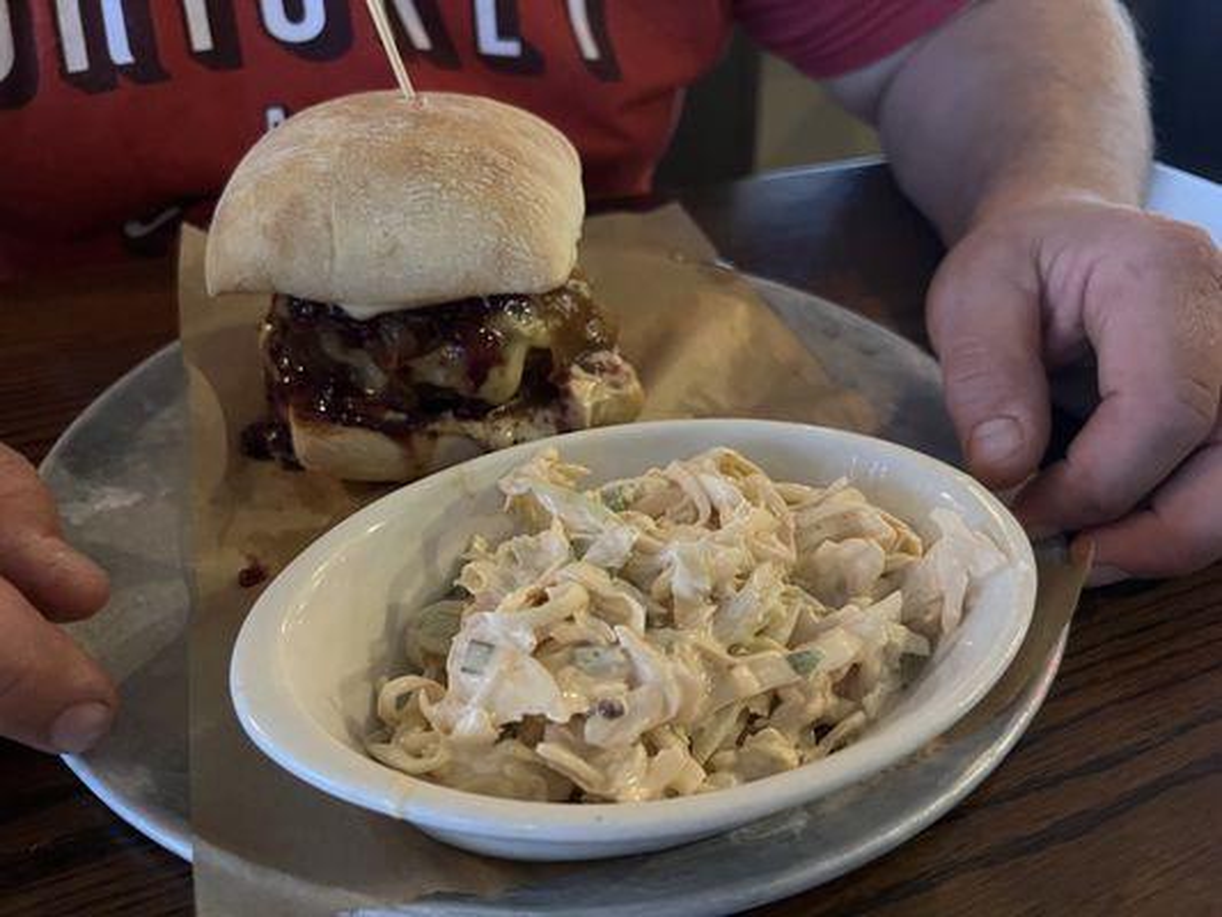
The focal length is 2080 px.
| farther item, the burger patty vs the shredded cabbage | The burger patty. |
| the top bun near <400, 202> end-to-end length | 0.101 m. |
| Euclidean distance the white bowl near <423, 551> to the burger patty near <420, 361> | 0.084 m. |
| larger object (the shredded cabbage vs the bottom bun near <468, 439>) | The shredded cabbage. |
